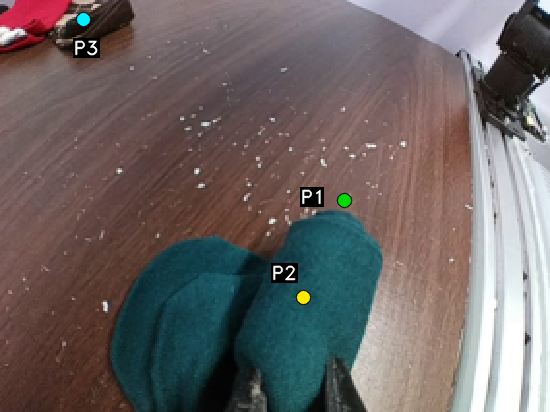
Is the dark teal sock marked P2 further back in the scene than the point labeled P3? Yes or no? no
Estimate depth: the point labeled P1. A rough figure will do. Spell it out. seventeen centimetres
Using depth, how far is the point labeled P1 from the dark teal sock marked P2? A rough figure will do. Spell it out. ten centimetres
